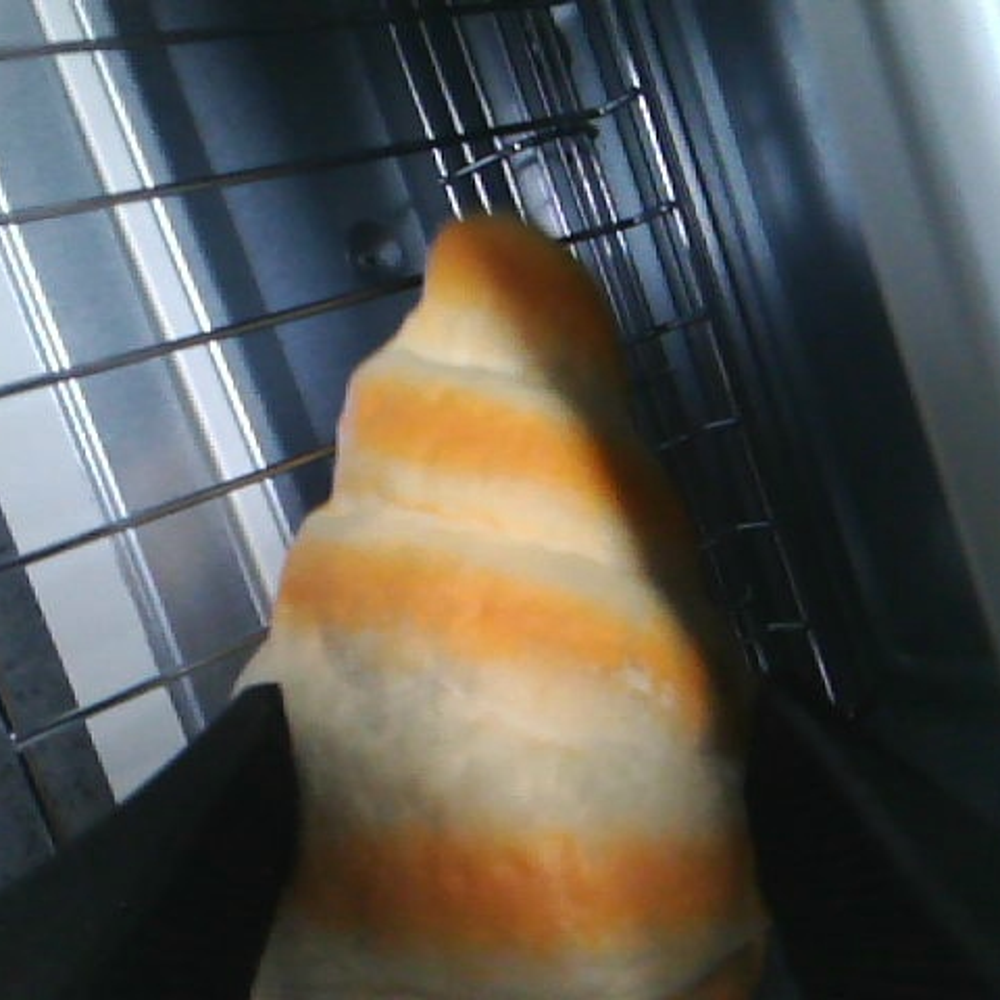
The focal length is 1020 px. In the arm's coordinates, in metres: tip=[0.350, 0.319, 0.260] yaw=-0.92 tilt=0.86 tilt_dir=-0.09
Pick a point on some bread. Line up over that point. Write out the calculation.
Bread: at (488, 626)
Where the gripper would land: (541, 755)
Error right in the image: about -0.015 m
Error up in the image: about 0.013 m
Image right, in the arm's axes = (cos(yaw), sin(yaw)) = (cos(-0.92), sin(-0.92)) = (0.606, -0.796)
Image up, in the arm's axes = (-sin(yaw), cos(yaw)) = (0.796, 0.606)
Move = error right * image right + error up * image up = -0.015 * (0.606, -0.796) + 0.013 * (0.796, 0.606) = (0.001, 0.020) m
Target = tip + move = (0.350, 0.319) + (0.001, 0.020) = (0.351, 0.339) m
Distance to move = sqrt(0.001^2 + 0.020^2) = 0.02002 m
Already lined up (within 0.02 m)? 0.02002 >= 0.02, so no
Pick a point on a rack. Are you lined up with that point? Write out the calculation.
Rack: at (134, 355)
Where the gripper would land: (541, 755)
Error right in the image: about -0.019 m
Error up in the image: about 0.075 m
Image right, in the arm's axes = (cos(yaw), sin(yaw)) = (cos(-0.92), sin(-0.92)) = (0.606, -0.796)
Image up, in the arm's axes = (-sin(yaw), cos(yaw)) = (0.796, 0.606)
Move = error right * image right + error up * image up = -0.019 * (0.606, -0.796) + 0.075 * (0.796, 0.606) = (0.048, 0.061) m
Target = tip + move = (0.350, 0.319) + (0.048, 0.061) = (0.398, 0.380) m
Distance to move = sqrt(0.048^2 + 0.061^2) = 0.078 m
Lined up (within 0.02 m)? 0.078 >= 0.02, so no
